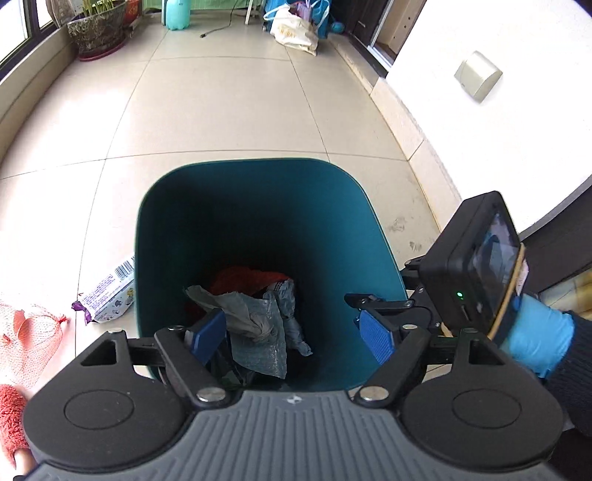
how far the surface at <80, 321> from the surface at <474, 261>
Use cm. 56.9 cm.
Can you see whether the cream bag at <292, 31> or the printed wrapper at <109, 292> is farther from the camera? The cream bag.
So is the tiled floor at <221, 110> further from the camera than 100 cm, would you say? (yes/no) No.
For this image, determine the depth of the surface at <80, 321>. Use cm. 37.5 cm.
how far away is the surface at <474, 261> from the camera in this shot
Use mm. 131 mm.
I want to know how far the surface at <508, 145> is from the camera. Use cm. 44.1 cm.
